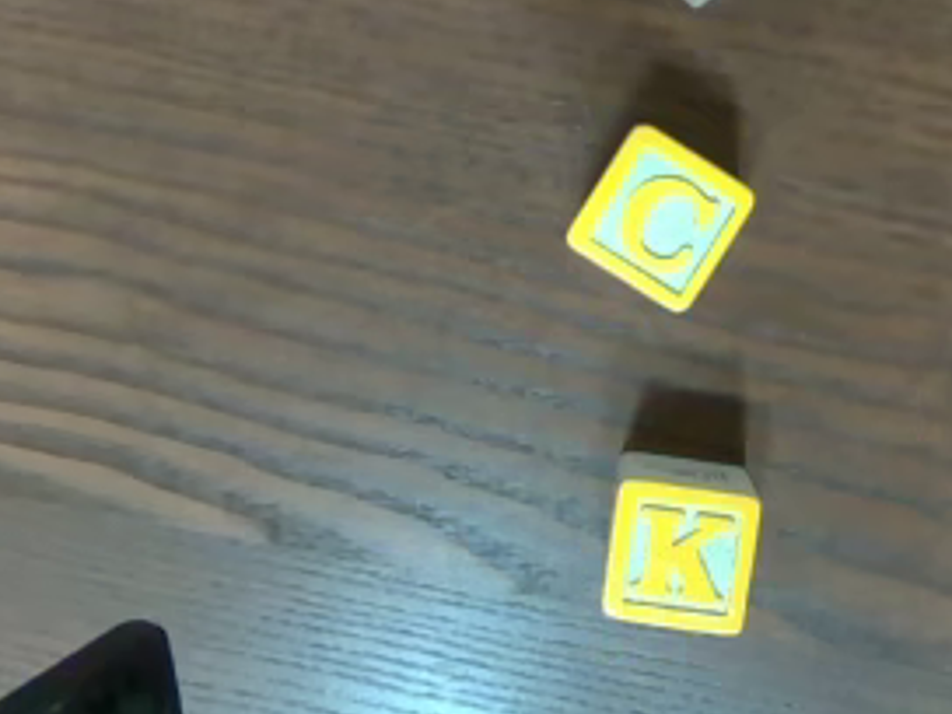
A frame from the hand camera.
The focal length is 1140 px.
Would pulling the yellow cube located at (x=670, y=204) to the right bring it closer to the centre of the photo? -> No
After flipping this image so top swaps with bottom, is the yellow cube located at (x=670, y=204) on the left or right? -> Right
